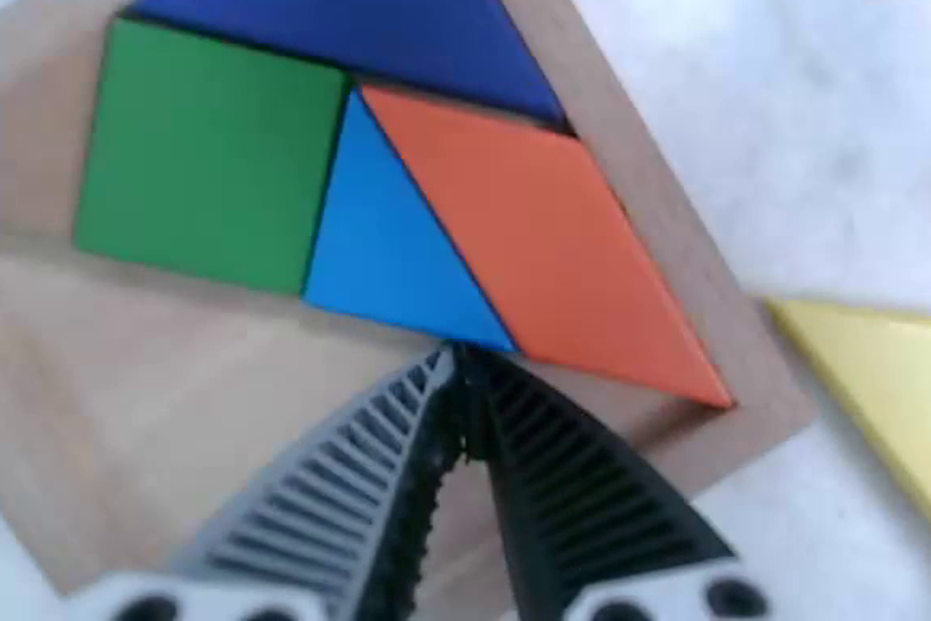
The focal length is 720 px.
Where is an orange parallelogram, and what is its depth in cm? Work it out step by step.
Location: (536, 228)
Endpoints: (480, 288), (617, 202)
Size in the image = sqrt((617 - 480)**2 + (288 - 202)**2) = 162 px
Real size ~ 2.6 cm
Distance from the camera = focal length * real size / size in the image = 720 * 2.6 / 162 = 11.6 cm
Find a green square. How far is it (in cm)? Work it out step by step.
Location: (207, 156)
Endpoints: (93, 132), (325, 182)
Size in the image = sqrt((325 - 93)**2 + (182 - 132)**2) = 237 px
Real size ~ 3.7 cm
Distance from the camera = focal length * real size / size in the image = 720 * 3.7 / 237 = 11.2 cm
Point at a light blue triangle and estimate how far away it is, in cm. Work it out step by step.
Location: (386, 246)
Endpoints: (305, 299), (434, 218)
Size in the image = sqrt((434 - 305)**2 + (299 - 218)**2) = 152 px
Real size ~ 2.5 cm
Distance from the camera = focal length * real size / size in the image = 720 * 2.5 / 152 = 11.8 cm
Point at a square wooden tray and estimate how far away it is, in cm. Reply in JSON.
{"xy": [103, 379], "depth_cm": 12.4}
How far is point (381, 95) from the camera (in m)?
0.113
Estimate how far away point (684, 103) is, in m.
0.123
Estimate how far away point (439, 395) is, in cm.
11.1
